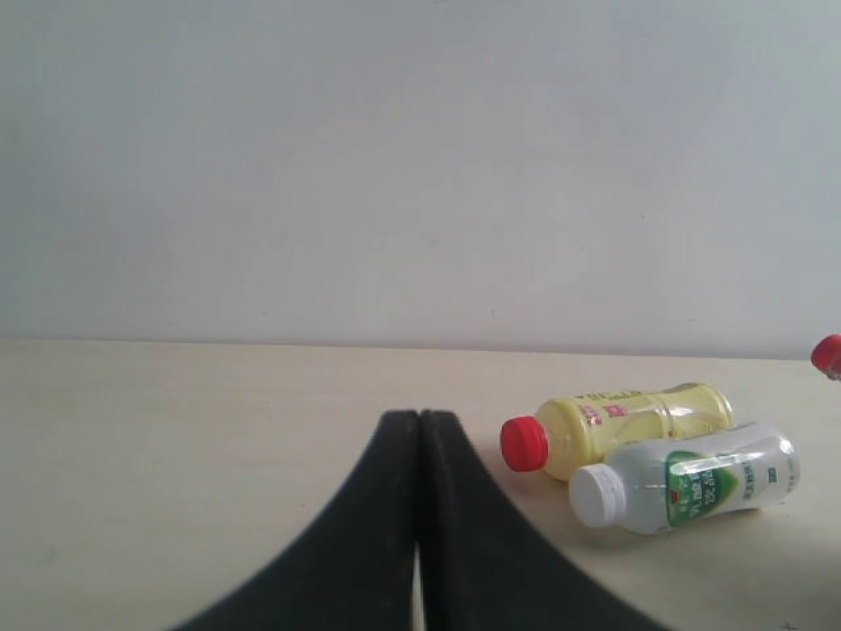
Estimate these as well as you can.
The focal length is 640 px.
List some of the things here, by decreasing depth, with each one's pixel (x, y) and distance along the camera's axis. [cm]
red bottle cap: [523, 439]; 49.1 cm
clear bottle white cap: [598, 497]; 43.2 cm

